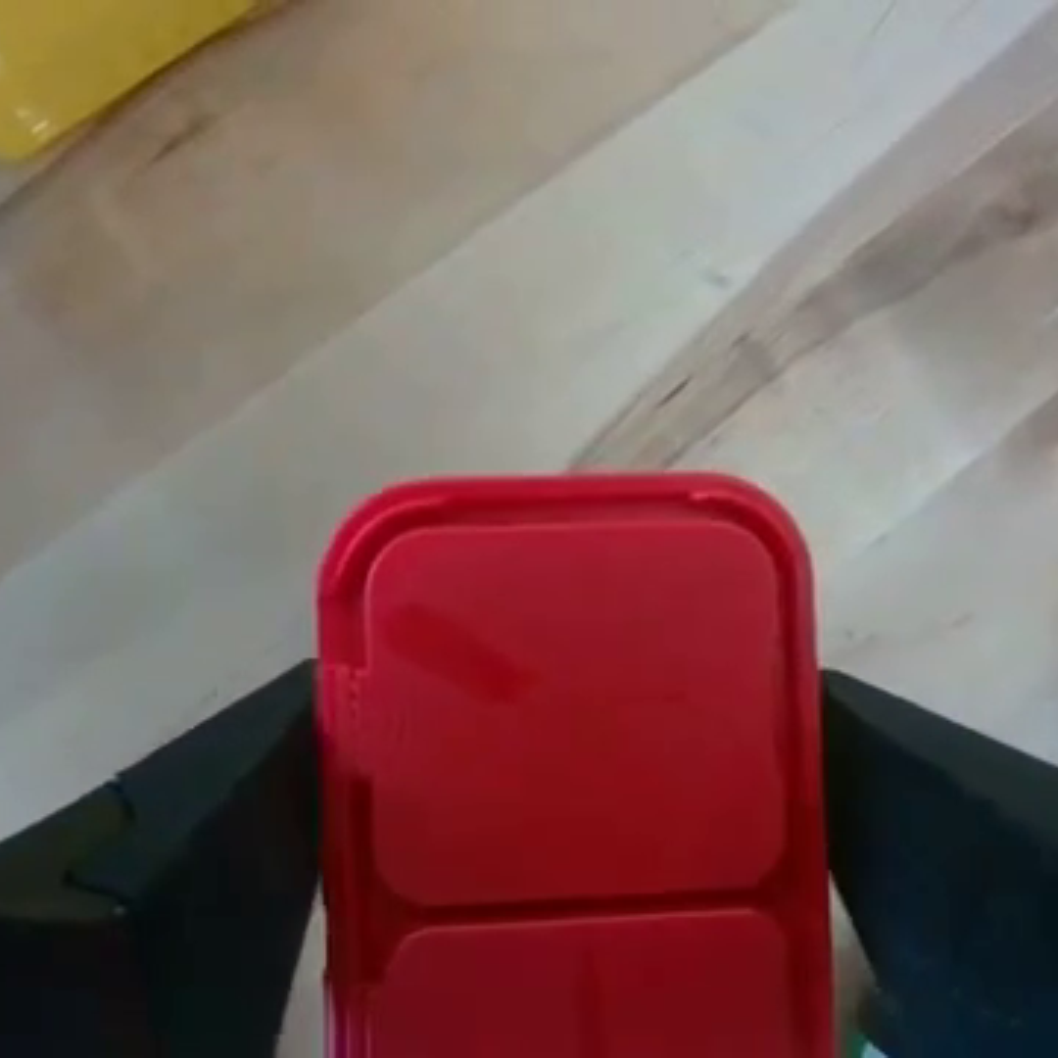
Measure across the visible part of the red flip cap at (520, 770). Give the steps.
Real size ≈ 4.5 cm
Edge pixels: (325, 774), (818, 764)
Size in the image = sqrt((818 - 325)^2 + (774 - 764)^2) = 493 px
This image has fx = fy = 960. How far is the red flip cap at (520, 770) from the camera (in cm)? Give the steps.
Depth = focal length * real size / size in the image = 960 * 4.5 / 493 = 8.8 cm
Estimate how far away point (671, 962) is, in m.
0.085
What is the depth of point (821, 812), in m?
0.087
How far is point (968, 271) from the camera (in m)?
0.176
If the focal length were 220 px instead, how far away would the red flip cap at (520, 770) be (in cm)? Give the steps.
Depth = focal length * real size / size in the image = 220 * 4.5 / 493 = 2.0 cm
